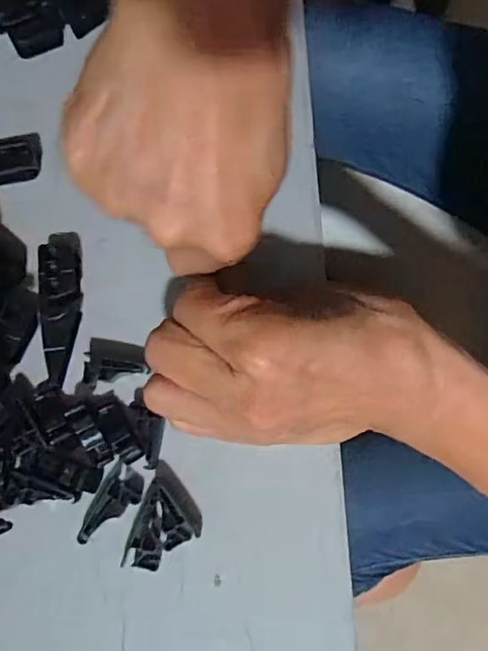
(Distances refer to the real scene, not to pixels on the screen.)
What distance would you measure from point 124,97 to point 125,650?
0.718 feet

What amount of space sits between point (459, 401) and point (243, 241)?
110 mm

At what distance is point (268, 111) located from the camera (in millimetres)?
190

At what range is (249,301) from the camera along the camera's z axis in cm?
19.5

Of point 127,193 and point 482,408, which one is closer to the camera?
point 127,193

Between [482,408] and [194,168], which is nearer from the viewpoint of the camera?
[194,168]

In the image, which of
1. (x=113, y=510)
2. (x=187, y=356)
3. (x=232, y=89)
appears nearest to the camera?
(x=232, y=89)

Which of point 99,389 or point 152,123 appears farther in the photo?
point 99,389

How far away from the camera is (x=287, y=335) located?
184 millimetres

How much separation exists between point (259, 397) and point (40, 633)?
0.148 meters

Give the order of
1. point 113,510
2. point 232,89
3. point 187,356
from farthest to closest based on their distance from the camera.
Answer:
1. point 113,510
2. point 187,356
3. point 232,89

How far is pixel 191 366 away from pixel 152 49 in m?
0.105

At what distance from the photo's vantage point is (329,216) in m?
0.650

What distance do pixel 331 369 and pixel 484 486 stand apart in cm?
11.6

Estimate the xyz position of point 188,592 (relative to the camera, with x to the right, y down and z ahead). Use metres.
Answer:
(-0.025, 0.120, 0.240)

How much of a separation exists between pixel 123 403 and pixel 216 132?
4.93 inches

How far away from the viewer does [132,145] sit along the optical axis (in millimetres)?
185

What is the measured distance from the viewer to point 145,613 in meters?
0.232

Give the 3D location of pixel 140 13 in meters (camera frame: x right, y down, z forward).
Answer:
(-0.032, -0.095, 0.171)

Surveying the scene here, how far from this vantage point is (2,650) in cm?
22.3

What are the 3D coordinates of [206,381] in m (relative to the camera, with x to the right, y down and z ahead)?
(-0.014, 0.021, 0.198)

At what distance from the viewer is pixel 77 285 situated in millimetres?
250

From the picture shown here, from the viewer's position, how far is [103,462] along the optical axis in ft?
0.763
